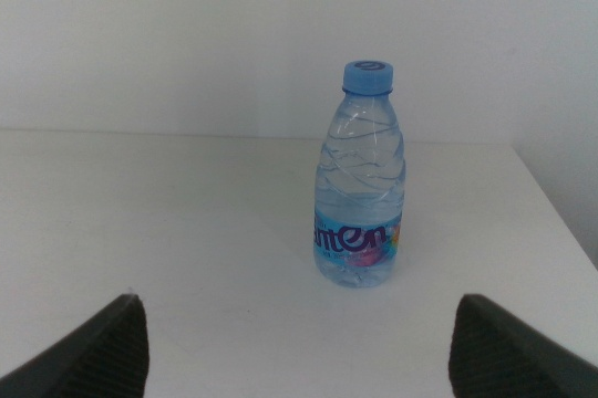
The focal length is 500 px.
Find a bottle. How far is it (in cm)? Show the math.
Location: (360, 175)
Edges: (354, 287), (366, 61)
Size in the image = sqrt((366 - 354)^2 + (287 - 61)^2) = 226 px
True size: about 16.5 cm
Distance from the camera = focal length * true size / size in the image = 500 * 16.5 / 226 = 36.5 cm
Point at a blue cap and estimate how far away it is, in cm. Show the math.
Location: (368, 73)
Edges: (343, 77), (391, 77)
Size in the image = 391 - 343 = 48 px
True size: about 2.9 cm
Distance from the camera = focal length * true size / size in the image = 500 * 2.9 / 48 = 30.2 cm
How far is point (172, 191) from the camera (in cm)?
51.9
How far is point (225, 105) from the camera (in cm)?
62.0
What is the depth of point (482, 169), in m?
0.56
